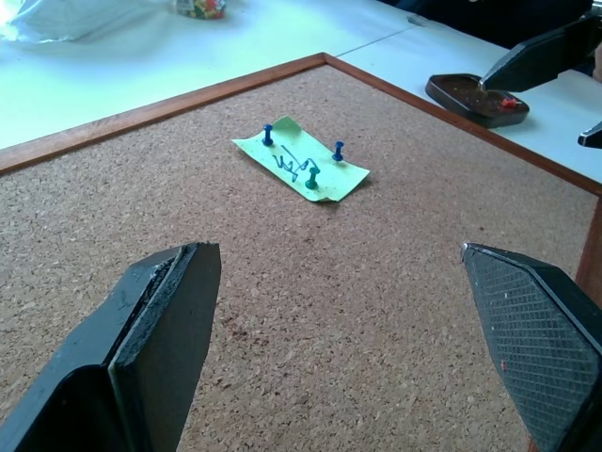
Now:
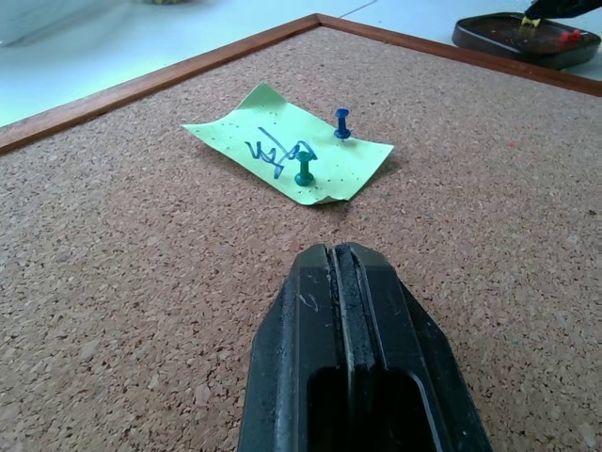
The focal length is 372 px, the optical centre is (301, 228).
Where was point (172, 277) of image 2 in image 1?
[232, 232]
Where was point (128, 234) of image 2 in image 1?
[202, 204]
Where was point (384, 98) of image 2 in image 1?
[367, 134]
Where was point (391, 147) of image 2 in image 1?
[368, 171]
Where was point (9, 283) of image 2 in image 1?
[136, 224]
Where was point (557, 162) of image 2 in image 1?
[471, 195]
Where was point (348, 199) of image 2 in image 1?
[338, 200]
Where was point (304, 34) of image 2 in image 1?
[313, 70]
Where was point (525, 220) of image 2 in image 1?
[441, 228]
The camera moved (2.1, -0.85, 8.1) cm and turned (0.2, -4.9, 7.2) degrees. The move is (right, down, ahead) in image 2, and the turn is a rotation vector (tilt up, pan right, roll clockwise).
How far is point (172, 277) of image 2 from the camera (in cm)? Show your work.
In image 1: (232, 232)
Lens distortion: small
Corrected for the turn = (232, 232) rotated by (-0.2, 4.9, -7.2) degrees = (265, 240)
Parallax in x = 265 - 172 = 93 px
Pixels from centre = 265 - 301 = -36 px
Depth = (focal length × move right - pixels from centre × move ahead) / parallax = (372 × 2.1 - (-36) × 8.1) / 93 = (781.2 - (-291.6)) / 93 = 1072.8 / 93 = 11.5 cm
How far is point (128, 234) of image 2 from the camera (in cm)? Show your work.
In image 1: (202, 204)
Lens distortion: small
Corrected for the turn = (202, 204) rotated by (-0.2, 4.9, -7.2) degrees = (233, 216)
Parallax in x = 233 - 128 = 105 px
Pixels from centre = 233 - 301 = -68 px
Depth = (focal length × move right - pixels from centre × move ahead) / parallax = (372 × 2.1 - (-68) × 8.1) / 105 = (781.2 - (-550.8)) / 105 = 1332 / 105 = 12.7 cm
